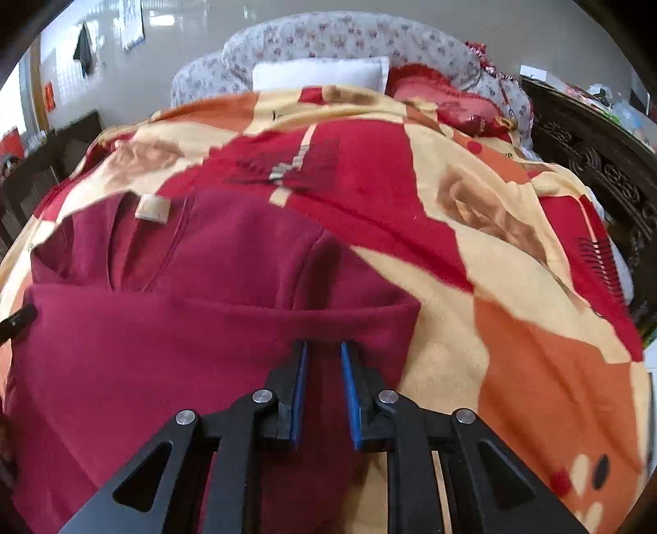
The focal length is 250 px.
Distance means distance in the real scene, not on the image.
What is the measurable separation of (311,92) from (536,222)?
0.391 metres

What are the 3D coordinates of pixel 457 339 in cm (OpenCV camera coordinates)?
(6.4, 2.7, 10.7)

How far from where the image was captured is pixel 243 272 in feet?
0.428

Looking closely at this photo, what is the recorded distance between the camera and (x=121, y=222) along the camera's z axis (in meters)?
0.171

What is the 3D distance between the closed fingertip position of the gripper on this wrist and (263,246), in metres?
0.066

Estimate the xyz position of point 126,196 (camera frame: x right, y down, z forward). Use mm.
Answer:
(-190, -83, 177)

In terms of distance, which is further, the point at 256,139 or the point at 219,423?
the point at 256,139

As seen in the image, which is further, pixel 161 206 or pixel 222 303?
pixel 161 206

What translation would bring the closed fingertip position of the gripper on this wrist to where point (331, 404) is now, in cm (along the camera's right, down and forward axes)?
(0.2, 1.4, -3.1)

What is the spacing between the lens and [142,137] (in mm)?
283

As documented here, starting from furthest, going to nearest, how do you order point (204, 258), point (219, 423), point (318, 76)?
point (318, 76) > point (204, 258) > point (219, 423)

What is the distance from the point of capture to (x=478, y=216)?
21.9cm

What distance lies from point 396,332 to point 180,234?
15.0 cm

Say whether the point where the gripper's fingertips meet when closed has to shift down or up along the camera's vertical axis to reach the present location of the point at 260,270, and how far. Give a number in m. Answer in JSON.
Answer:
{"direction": "up", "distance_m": 0.043}

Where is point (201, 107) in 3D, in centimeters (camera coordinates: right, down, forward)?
(-23.1, -33.3, 35.0)

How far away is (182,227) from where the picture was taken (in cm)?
15.4

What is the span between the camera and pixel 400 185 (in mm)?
220

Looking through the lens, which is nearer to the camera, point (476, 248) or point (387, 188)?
point (476, 248)

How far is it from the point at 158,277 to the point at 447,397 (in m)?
0.183

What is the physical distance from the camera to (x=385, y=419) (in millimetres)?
69

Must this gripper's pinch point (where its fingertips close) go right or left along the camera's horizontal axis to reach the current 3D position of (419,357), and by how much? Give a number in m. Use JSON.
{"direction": "right", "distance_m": 0.042}

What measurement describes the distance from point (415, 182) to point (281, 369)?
217mm

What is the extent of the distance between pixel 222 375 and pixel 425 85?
32.16 inches

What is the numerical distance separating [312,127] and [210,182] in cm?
18.6

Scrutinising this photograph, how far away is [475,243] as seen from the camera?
147 mm

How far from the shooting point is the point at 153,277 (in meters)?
0.145

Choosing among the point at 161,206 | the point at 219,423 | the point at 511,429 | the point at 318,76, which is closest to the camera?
the point at 219,423
